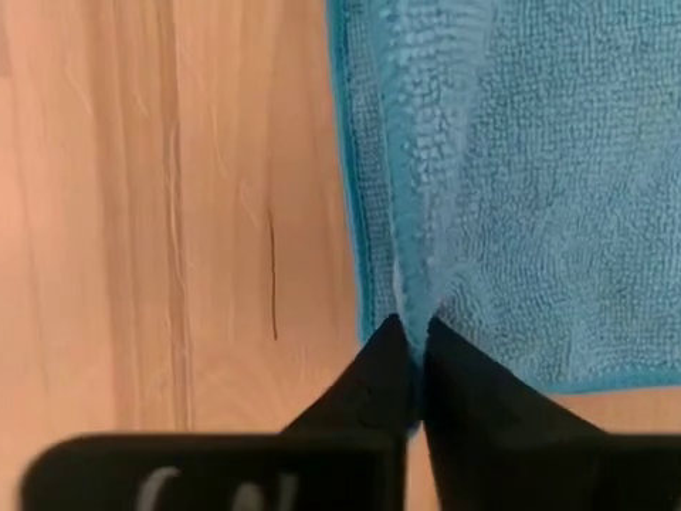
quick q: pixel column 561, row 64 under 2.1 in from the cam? nope
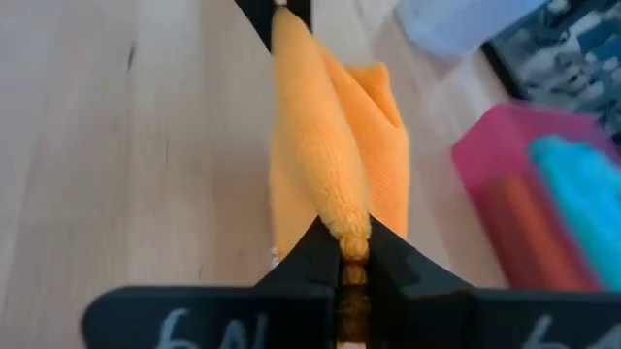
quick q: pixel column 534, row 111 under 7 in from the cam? nope
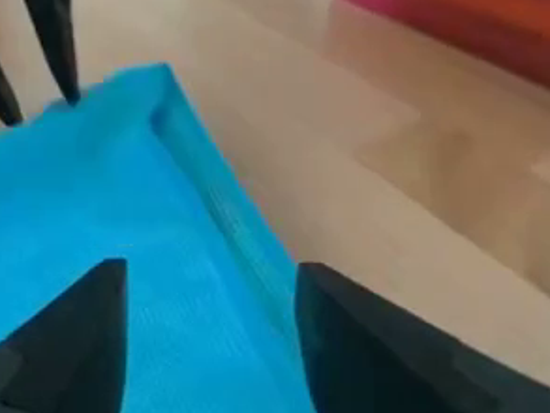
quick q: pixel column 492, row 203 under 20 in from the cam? yep
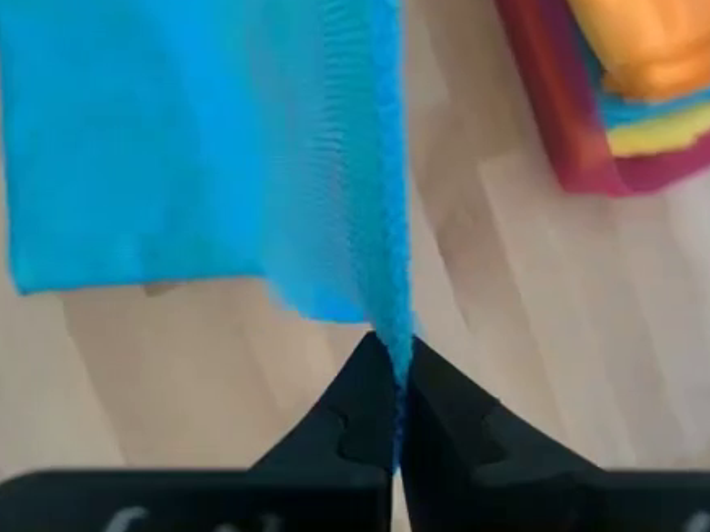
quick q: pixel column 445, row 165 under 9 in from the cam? nope
